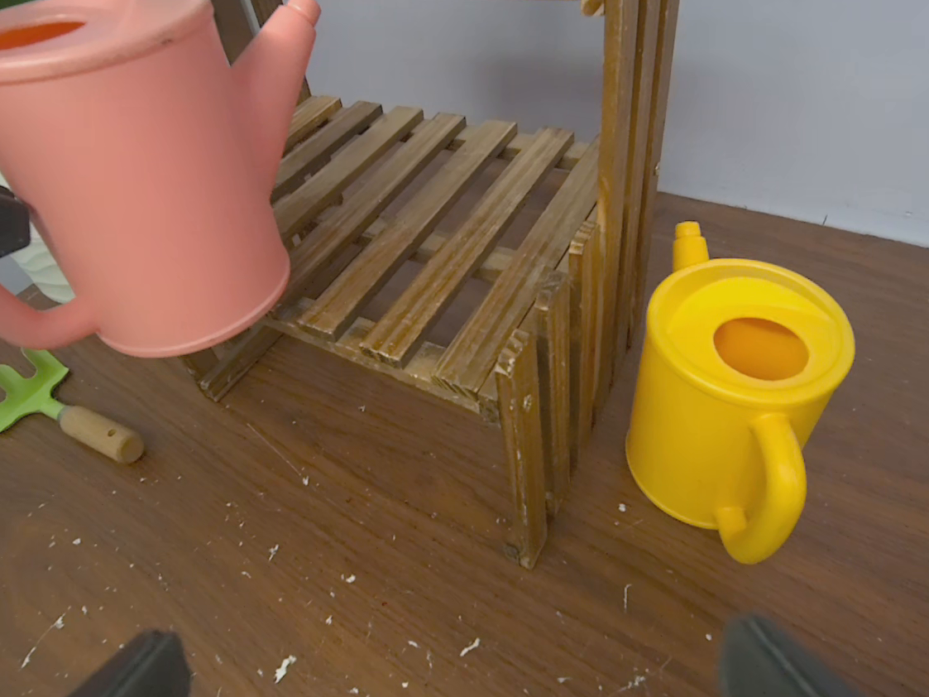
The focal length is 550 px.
> Find: distance between gripper tips and the small yellow watering can. Report lengths in centimetres.
Approximately 25.5 centimeters.
